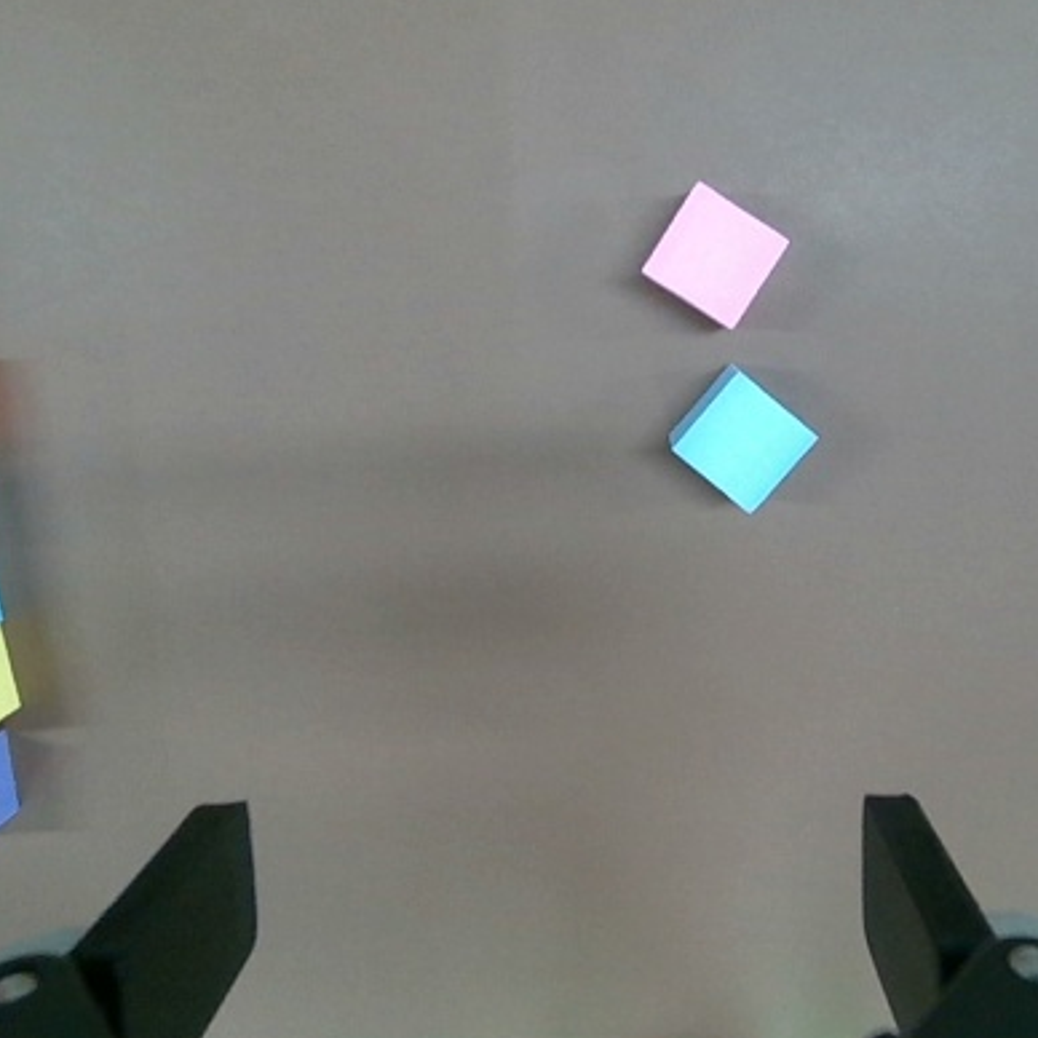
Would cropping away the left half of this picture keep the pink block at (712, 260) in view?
Yes.
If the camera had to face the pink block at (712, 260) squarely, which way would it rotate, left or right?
Right.
